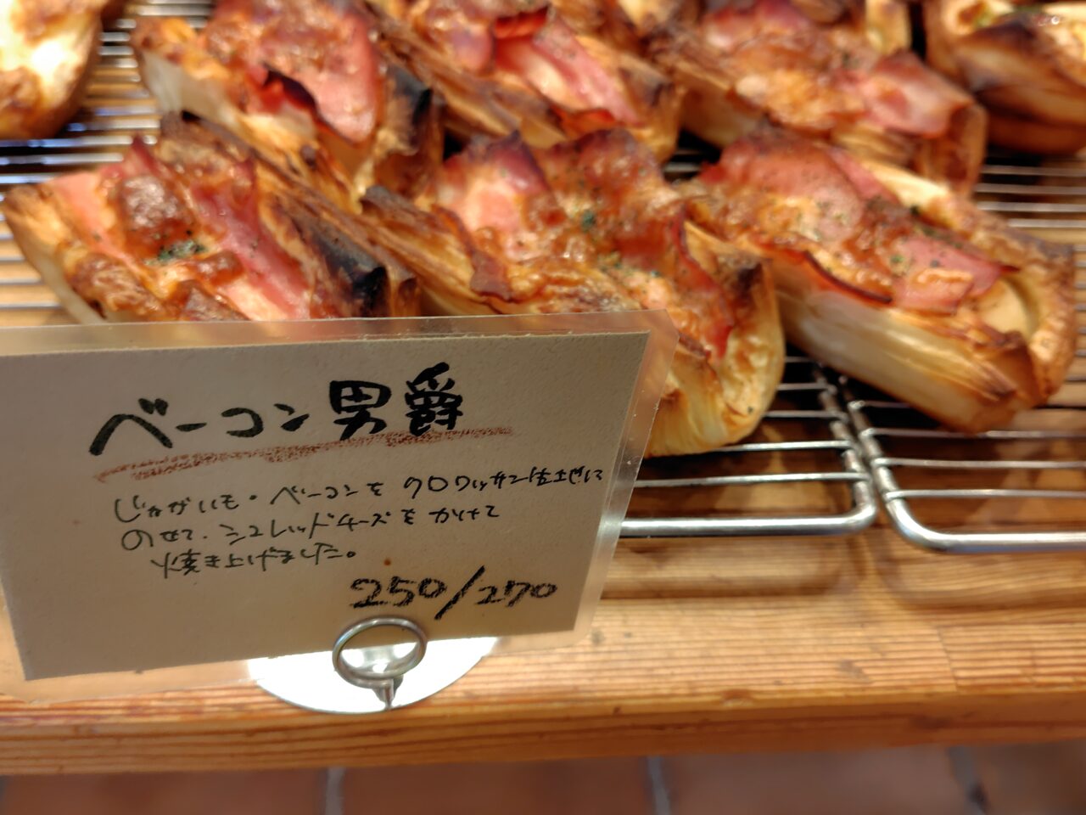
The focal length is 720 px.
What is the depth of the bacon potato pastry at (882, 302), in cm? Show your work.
Opposite edges: (690, 181), (1070, 369)
True size ~ 14.5 cm
Size in pixels = sqrt((1070 - 690)**2 + (369 - 181)**2) = 424 px
Depth = focal length * true size / size in pixels = 720 * 14.5 / 424 = 24.6 cm
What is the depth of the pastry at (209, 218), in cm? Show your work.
Opposite edges: (23, 255), (384, 250)
True size ~ 11.7 cm
Size in pixels = sqrt((384 - 23)**2 + (255 - 250)**2) = 361 px
Depth = focal length * true size / size in pixels = 720 * 11.7 / 361 = 23.3 cm
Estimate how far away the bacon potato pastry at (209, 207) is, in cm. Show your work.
Opposite edges: (3, 204), (416, 312)
True size ~ 13.8 cm
Size in pixels = sqrt((416 - 3)**2 + (312 - 204)**2) = 427 px
Depth = focal length * true size / size in pixels = 720 * 13.8 / 427 = 23.3 cm
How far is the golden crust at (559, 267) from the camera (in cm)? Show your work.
Opposite edges: (378, 186), (742, 439)
True size ~ 14.5 cm
Size in pixels = sqrt((742 - 378)**2 + (439 - 186)**2) = 443 px
Depth = focal length * true size / size in pixels = 720 * 14.5 / 443 = 23.6 cm
